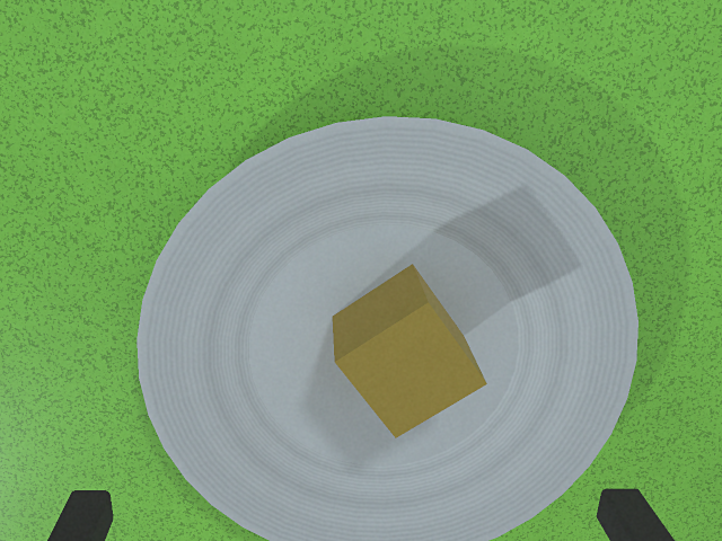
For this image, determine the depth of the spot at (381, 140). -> 21.3 cm
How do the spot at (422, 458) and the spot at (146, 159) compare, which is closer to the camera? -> The spot at (146, 159)
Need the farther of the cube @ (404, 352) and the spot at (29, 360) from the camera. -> The spot at (29, 360)
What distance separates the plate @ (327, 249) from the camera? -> 23.7 cm
